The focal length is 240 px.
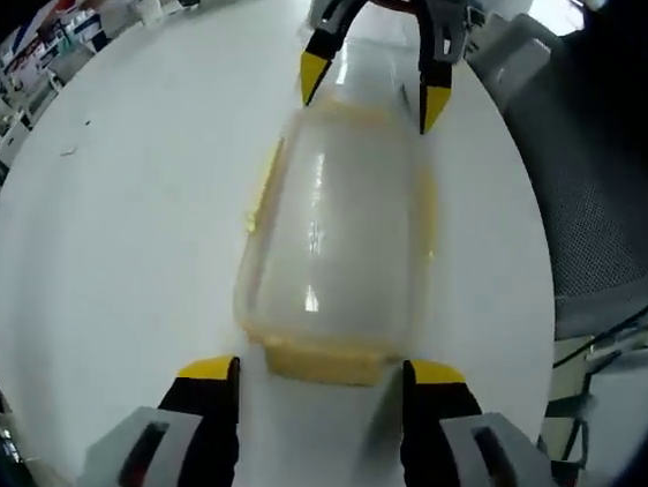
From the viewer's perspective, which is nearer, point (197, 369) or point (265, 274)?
point (197, 369)

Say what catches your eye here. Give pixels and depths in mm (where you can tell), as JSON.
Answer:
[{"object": "clear plastic container", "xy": [333, 239]}, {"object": "white round table", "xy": [132, 229], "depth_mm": 152}]

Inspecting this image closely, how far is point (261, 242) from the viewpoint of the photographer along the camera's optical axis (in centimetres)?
15.1

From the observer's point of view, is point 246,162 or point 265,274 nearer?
point 265,274

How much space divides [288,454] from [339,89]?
0.300 meters

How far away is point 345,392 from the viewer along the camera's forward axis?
4.82 inches

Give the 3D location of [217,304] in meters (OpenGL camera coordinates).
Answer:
(-0.066, -0.037, -0.137)

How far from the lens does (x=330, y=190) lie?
165mm

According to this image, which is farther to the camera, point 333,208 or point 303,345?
point 333,208

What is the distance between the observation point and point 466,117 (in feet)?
0.686

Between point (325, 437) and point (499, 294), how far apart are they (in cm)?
15.5

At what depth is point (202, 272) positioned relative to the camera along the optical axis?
0.143 m

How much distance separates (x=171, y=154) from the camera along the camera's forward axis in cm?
17.7

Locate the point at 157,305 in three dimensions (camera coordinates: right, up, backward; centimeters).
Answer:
(-11.3, -4.1, -13.4)

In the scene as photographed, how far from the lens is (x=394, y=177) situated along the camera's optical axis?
17.2 cm

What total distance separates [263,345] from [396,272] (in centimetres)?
9.1

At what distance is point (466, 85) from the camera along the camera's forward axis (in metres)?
0.238

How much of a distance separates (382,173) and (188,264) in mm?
151
